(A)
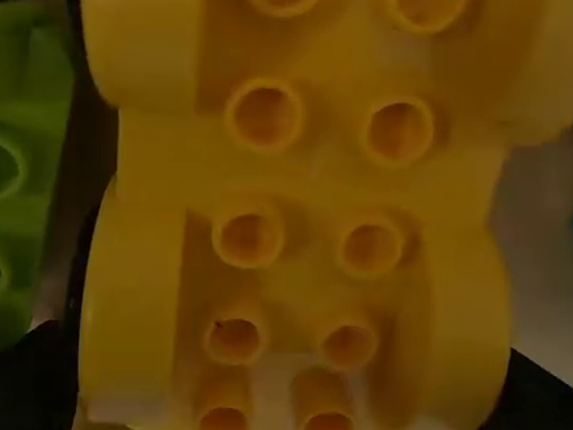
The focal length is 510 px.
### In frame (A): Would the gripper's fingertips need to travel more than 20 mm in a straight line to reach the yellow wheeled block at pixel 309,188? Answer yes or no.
Yes.

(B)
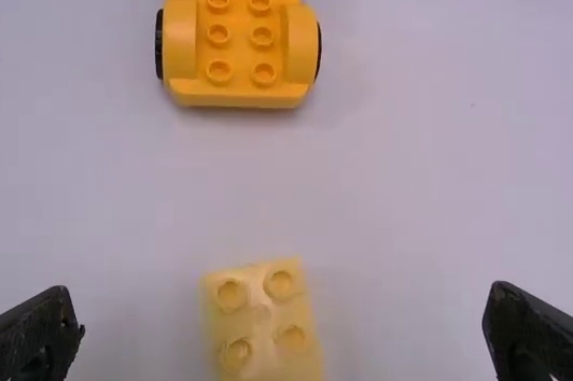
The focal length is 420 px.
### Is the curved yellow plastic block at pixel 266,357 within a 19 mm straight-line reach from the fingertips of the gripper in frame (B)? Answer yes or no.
No.

